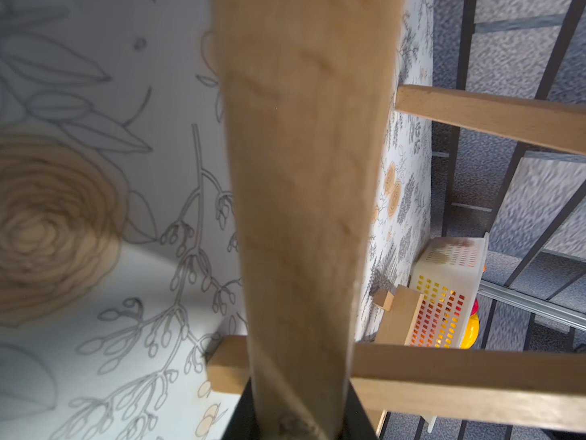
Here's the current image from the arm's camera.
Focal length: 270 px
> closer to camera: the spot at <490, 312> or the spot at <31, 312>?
The spot at <31, 312>
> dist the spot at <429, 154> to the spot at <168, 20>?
409 mm
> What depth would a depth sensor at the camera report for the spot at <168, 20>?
69 mm
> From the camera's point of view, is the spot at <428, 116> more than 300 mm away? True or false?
False
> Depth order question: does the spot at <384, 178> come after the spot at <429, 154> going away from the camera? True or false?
False
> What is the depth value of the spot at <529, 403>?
88 mm
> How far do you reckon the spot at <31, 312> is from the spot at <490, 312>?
1023 mm
